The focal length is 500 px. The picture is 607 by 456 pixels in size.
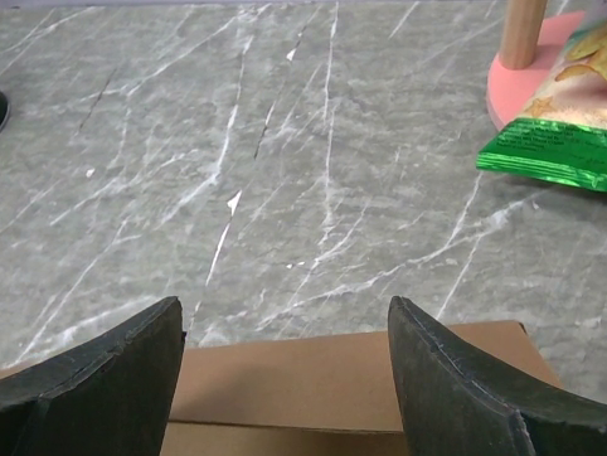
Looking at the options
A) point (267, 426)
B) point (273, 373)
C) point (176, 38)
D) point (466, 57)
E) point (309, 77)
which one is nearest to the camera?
point (267, 426)

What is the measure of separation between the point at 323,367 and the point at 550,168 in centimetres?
27.3

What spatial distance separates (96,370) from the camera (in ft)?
0.290

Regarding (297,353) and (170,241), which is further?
(170,241)

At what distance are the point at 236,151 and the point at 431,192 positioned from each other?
19.6 centimetres

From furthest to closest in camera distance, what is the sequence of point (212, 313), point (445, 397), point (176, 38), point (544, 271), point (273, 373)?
point (176, 38)
point (212, 313)
point (544, 271)
point (273, 373)
point (445, 397)

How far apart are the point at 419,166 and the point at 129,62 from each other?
1.276ft

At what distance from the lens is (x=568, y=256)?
0.374m

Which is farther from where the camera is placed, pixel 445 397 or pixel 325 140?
pixel 325 140

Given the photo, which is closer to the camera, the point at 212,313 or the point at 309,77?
the point at 212,313

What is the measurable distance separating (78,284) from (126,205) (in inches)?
3.50

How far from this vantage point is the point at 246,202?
464 millimetres

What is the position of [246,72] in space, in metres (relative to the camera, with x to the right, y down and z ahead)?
(-0.064, -0.172, 0.556)

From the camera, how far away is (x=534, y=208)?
1.312ft

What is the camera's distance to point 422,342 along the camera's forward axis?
10.8 centimetres

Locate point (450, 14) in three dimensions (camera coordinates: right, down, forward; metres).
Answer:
(0.156, -0.227, 0.535)

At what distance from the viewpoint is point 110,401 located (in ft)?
0.303

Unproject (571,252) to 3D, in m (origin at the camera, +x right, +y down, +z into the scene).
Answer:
(0.203, 0.019, 0.375)

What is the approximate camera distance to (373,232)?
1.377 feet

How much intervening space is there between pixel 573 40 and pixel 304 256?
26.8 cm

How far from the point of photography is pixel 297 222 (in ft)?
1.446

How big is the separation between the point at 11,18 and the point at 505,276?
75.8cm

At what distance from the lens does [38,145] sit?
22.39 inches
